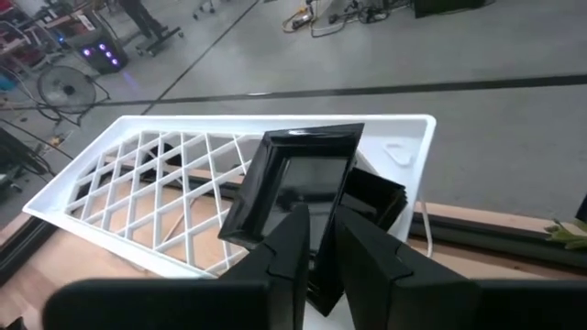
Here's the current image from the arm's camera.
[request] how much distance between gripper fingers and the square black mini plate at (303, 179)
Report lengths in cm. Return JSON.
[reply] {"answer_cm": 3}
